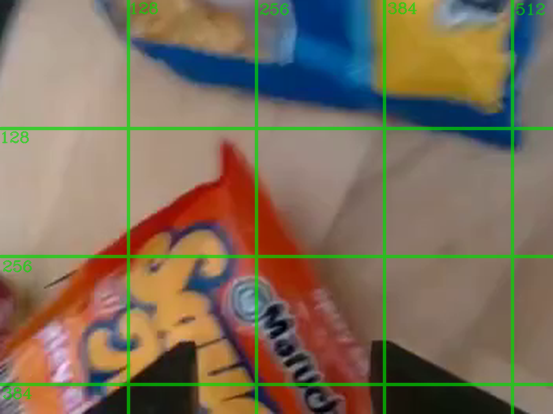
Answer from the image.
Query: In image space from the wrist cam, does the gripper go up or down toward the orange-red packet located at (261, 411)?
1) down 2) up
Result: 1
